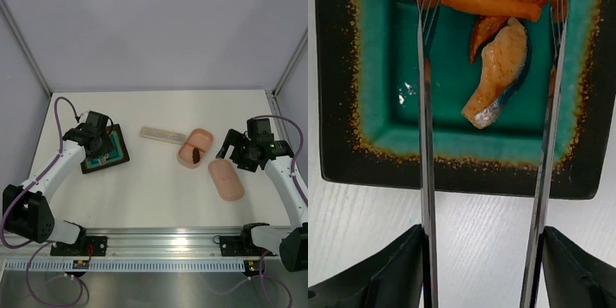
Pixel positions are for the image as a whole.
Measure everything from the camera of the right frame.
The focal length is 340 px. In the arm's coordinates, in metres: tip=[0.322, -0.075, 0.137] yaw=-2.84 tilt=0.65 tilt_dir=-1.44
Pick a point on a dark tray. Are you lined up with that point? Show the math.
Dark tray: pixel (338, 86)
Going straight down, the gripper lands at: (469, 185)
Error right in the image ≈ -0.088 m
Error up in the image ≈ 0.070 m
Image right, in the arm's axes = (cos(yaw), sin(yaw)) = (cos(-2.84), sin(-2.84)) = (-0.955, -0.297)
Image up, in the arm's axes = (-sin(yaw), cos(yaw)) = (0.297, -0.955)
Move = error right * image right + error up * image up = -0.088 * (-0.955, -0.297) + 0.070 * (0.297, -0.955) = (0.105, -0.041) m
Target = tip + move = (0.322, -0.075) + (0.105, -0.041) = (0.427, -0.116) m
Distance to move = sqrt(0.105^2 + (-0.041)^2) = 0.113 m
Lined up (within 0.02 m)? 0.113 >= 0.02, so no
